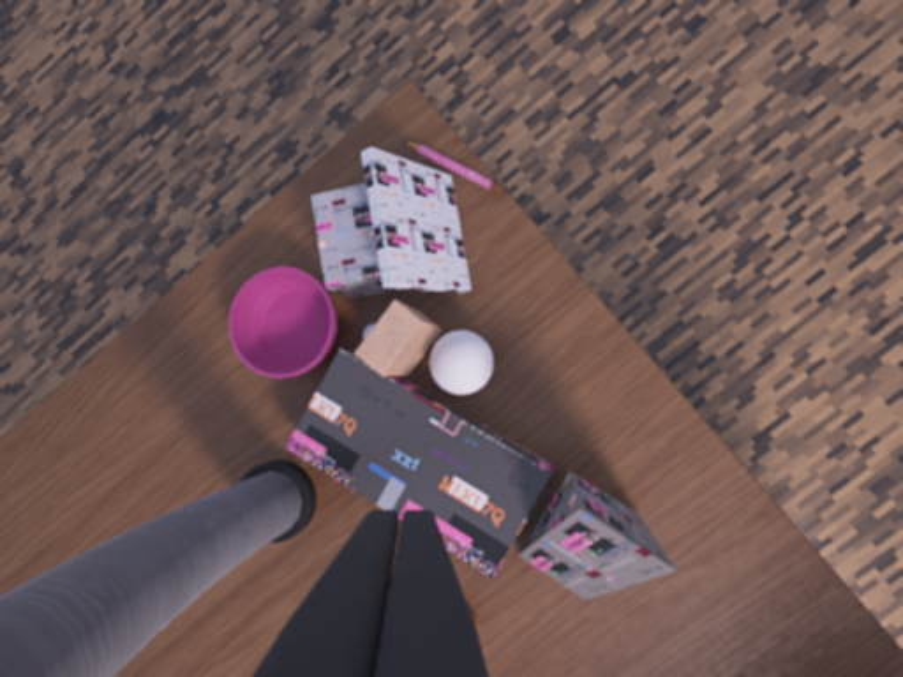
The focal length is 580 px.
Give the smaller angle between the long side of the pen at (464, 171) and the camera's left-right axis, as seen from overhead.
30°
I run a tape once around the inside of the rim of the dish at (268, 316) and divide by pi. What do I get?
4.5 inches
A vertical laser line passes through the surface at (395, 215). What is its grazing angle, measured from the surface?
26°
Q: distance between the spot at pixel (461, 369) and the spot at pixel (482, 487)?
4.7 inches
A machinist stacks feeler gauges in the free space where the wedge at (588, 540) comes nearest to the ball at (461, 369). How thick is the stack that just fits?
5.0 inches
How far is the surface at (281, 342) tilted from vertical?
89°
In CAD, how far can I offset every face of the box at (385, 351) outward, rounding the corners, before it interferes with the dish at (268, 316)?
2.0 inches
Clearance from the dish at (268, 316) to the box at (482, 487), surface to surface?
0.6 inches
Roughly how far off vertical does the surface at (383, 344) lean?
90°
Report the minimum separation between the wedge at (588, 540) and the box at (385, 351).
8.0 inches
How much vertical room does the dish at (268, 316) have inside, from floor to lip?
1.8 inches
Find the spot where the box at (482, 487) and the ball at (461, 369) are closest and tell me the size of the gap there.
0.6 inches
